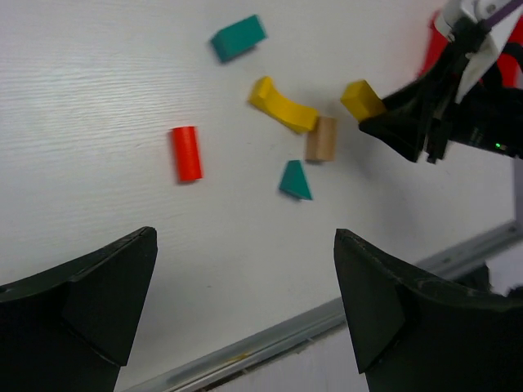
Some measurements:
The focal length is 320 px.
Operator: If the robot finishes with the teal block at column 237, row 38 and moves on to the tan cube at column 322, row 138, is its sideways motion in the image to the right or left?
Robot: right
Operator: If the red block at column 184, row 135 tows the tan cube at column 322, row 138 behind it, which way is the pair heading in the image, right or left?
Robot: left
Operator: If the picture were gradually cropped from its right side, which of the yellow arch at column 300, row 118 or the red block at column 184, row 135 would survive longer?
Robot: the red block
